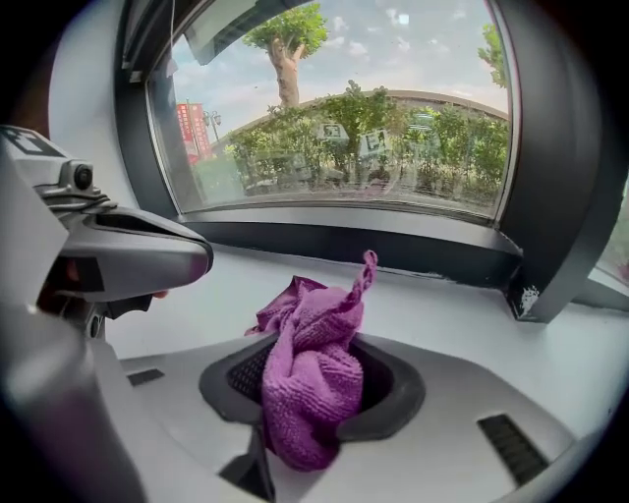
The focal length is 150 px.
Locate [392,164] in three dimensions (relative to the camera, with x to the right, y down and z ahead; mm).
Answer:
(104, -120, 167)

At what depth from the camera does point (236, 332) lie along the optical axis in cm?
12.7

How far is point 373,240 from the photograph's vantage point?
14.6 centimetres

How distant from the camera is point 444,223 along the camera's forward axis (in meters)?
0.138

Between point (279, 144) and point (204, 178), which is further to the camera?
point (204, 178)

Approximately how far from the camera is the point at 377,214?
17.0 centimetres

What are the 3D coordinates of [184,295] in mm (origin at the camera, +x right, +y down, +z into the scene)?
(-196, 61, 177)

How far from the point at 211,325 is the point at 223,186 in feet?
1.063

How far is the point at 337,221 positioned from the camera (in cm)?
16.5

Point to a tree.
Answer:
(287,62)

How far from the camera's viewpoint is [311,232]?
17.2 centimetres

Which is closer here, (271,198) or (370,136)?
(370,136)

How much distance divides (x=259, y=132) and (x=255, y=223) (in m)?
0.172

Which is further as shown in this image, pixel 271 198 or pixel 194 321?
pixel 271 198

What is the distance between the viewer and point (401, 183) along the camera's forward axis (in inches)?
6.89

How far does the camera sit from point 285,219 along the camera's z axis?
189mm

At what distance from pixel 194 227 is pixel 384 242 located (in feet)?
1.311

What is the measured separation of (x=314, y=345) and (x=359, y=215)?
0.149 meters
